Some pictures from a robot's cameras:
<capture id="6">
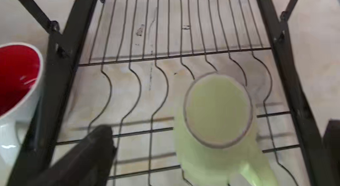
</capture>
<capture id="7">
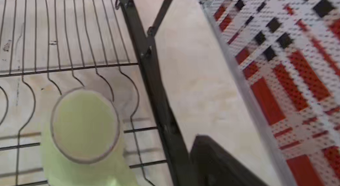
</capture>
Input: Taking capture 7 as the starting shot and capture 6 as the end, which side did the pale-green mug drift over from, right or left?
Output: left
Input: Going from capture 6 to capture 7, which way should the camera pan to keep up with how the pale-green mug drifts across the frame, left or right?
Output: left
